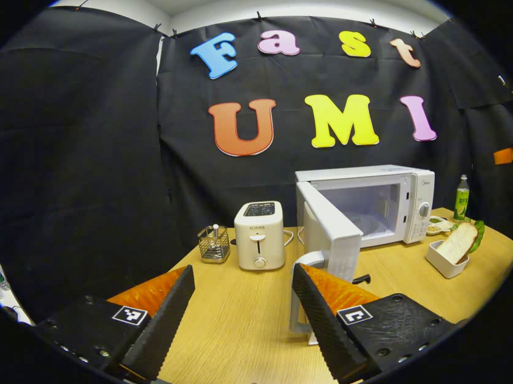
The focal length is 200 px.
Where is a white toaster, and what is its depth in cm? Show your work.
Location: (260, 216)
Edge pixels: (235, 237), (282, 234)
Size in the image = sqrt((282 - 235)^2 + (237 - 234)^2) = 47 px
Real size: about 11.0 cm
Distance = focal length * real size / size in the image = 200 * 11.0 / 47 = 46.8 cm
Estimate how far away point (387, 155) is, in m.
0.75
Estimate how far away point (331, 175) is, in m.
0.52
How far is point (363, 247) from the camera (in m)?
0.48
